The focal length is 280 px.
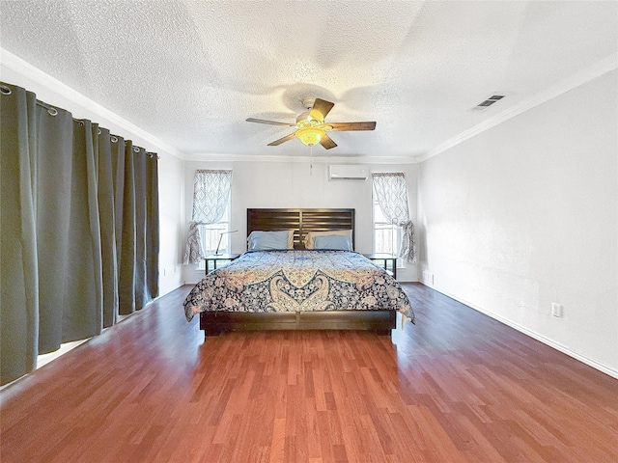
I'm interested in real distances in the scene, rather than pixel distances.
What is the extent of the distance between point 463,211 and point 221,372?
372 cm

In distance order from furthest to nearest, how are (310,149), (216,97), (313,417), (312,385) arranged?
(310,149)
(216,97)
(312,385)
(313,417)

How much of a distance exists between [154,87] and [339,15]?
183 centimetres

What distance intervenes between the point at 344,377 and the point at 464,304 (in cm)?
269

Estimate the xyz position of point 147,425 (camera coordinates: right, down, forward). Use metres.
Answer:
(-0.94, 1.13, 1.61)

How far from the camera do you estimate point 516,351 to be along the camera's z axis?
253 centimetres

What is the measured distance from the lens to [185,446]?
146 centimetres

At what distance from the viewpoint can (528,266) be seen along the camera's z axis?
9.56 feet

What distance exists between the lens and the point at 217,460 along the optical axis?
4.50 ft

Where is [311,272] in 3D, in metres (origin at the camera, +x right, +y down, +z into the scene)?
(0.03, 0.43, 2.90)

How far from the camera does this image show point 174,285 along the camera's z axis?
4824 millimetres

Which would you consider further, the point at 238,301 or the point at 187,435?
the point at 238,301

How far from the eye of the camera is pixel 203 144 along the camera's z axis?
4465 mm

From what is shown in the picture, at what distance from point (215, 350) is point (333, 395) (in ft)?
4.09

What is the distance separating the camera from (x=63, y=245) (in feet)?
7.73

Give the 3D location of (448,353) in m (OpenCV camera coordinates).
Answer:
(1.25, 1.09, 2.49)

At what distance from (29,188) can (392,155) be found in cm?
497

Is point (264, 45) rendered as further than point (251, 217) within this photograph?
No

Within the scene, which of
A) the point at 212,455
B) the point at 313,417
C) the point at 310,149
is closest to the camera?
the point at 212,455

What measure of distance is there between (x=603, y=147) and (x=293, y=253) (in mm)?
3468

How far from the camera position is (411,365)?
7.53 feet

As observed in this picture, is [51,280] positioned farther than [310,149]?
No

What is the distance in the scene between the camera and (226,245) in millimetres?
5309
